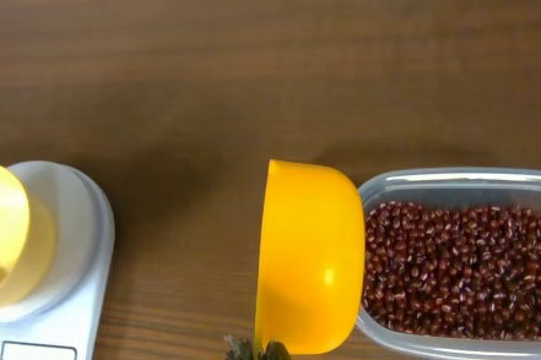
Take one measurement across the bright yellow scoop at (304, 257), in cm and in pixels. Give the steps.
Actual size ≈ 2.8 cm
Endpoints: (261, 255), (363, 262)
Size in pixels = √((363 - 261)² + (262 - 255)²) = 102 px
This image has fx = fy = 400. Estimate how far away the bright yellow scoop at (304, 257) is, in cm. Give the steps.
Distance from the camera = focal length × actual size / size in pixels = 400 × 2.8 / 102 = 11.0 cm
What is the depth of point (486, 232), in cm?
27.8
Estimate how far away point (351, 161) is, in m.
0.358
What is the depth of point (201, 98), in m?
0.407
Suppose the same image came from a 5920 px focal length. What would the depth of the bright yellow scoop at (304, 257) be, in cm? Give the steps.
Distance from the camera = focal length × actual size / size in pixels = 5920 × 2.8 / 102 = 162.5 cm
